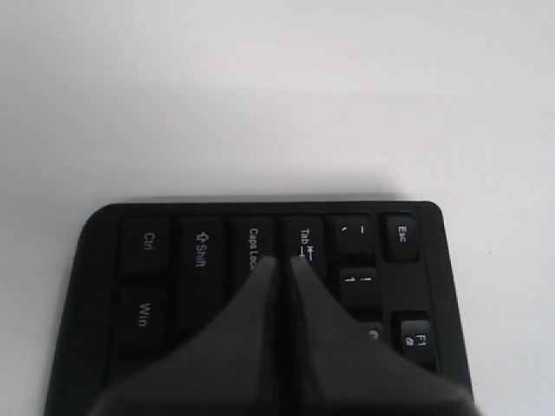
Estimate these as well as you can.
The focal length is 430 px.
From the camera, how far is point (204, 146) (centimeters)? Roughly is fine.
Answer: 19
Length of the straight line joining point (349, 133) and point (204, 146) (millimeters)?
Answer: 68
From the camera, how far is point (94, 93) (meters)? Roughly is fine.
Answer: 0.19
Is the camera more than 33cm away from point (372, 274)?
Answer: no
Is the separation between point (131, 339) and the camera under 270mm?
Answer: yes
